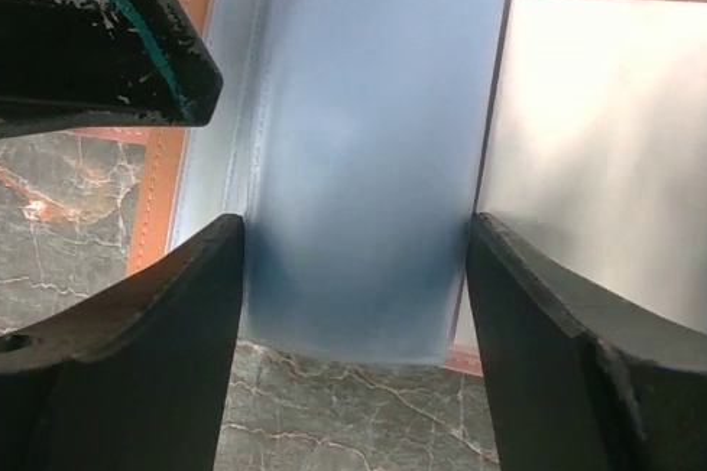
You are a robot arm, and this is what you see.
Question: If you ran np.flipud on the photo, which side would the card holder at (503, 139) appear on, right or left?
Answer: right

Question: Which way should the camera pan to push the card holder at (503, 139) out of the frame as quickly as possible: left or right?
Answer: left

